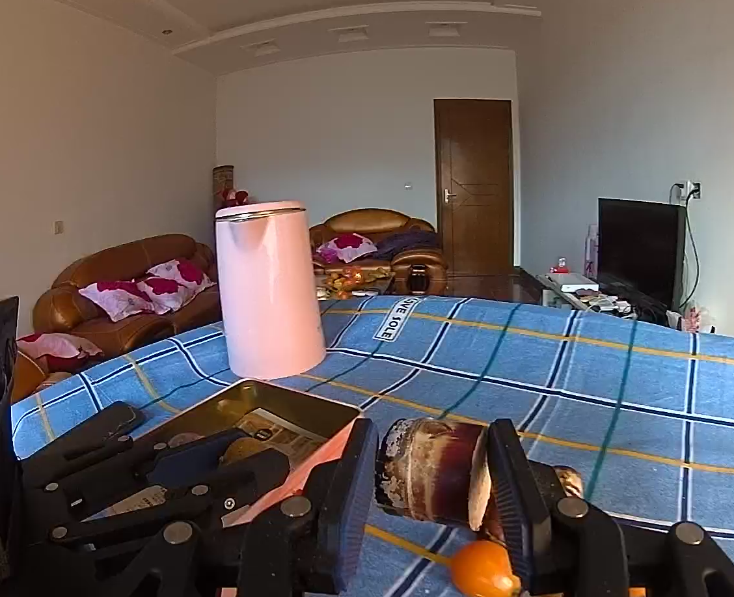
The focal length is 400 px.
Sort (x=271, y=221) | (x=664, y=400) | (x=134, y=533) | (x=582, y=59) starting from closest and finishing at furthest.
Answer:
(x=134, y=533)
(x=664, y=400)
(x=271, y=221)
(x=582, y=59)

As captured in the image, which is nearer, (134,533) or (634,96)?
(134,533)

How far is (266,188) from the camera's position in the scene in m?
4.45

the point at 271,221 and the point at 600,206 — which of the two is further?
the point at 600,206

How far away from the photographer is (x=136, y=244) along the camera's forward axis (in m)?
2.87

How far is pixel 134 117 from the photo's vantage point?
117.06 inches

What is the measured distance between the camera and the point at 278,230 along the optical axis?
469 mm

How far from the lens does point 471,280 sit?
4.31m

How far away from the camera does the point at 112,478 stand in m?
0.14

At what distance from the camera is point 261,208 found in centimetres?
45.9

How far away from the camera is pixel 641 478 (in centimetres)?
23.2

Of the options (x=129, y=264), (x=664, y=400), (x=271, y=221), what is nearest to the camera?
(x=664, y=400)

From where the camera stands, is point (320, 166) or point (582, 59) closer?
point (582, 59)

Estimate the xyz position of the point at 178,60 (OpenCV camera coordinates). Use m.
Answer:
(-2.151, -2.578, 3.454)

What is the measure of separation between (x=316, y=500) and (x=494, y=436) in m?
0.05

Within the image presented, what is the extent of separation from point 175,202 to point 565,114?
3.70 metres

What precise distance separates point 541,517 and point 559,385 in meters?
0.36

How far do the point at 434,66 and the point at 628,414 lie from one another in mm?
4625

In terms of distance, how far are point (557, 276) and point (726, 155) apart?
132.9 cm

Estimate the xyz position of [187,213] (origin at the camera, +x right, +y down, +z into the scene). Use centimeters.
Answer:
(-192.9, -91.5, 390.2)

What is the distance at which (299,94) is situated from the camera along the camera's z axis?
4.18m

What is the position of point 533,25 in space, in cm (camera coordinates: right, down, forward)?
(152.9, -280.5, 308.6)

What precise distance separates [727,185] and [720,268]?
0.34 m
